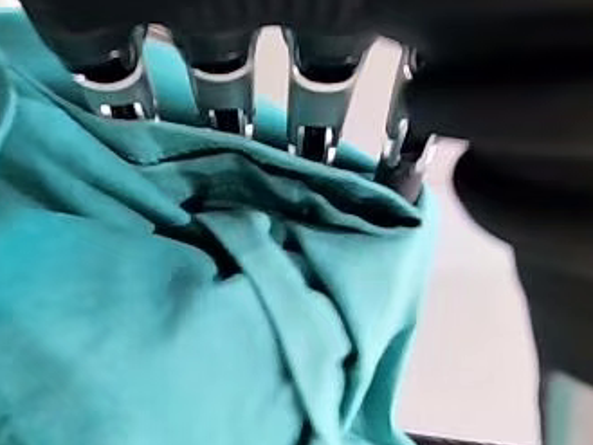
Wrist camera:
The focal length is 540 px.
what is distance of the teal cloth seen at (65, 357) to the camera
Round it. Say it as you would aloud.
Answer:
Ten centimetres
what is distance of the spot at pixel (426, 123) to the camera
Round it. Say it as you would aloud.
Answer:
Eight centimetres
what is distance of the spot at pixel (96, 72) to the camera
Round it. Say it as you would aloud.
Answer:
Twelve centimetres
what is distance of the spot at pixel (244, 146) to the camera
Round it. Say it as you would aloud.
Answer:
Fourteen centimetres
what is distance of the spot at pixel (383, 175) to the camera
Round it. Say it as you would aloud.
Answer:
Fifteen centimetres
